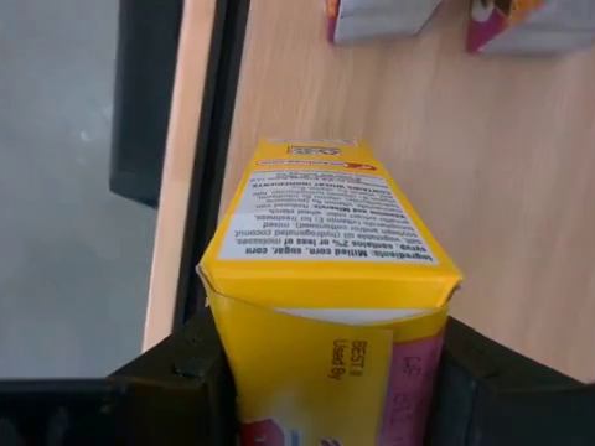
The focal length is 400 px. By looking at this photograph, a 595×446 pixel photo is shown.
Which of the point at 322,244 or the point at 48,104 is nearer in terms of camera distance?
the point at 322,244

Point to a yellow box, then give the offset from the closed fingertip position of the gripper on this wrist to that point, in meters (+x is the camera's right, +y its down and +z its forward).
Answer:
(330, 266), offset (0.001, -0.013, -0.045)

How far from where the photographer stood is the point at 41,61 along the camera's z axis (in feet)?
3.37

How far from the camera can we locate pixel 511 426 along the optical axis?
0.169ft

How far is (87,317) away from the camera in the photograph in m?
1.13

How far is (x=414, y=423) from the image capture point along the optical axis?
0.07 meters

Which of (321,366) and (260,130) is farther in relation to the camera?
(260,130)

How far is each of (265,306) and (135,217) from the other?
110.8cm

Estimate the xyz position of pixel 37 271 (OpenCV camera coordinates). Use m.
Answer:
(-0.756, 0.142, 1.119)

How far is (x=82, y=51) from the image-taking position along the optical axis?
1018mm

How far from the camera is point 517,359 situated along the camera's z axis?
0.07 metres

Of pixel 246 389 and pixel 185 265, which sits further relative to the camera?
pixel 185 265

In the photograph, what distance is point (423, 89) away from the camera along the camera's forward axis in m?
0.18

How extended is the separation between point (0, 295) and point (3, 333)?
122 millimetres

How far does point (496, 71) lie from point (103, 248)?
1.12m

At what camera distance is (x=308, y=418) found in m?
0.07

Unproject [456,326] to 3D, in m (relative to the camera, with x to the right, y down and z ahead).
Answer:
(0.031, 0.020, 0.078)

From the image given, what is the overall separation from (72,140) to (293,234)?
3.869 ft
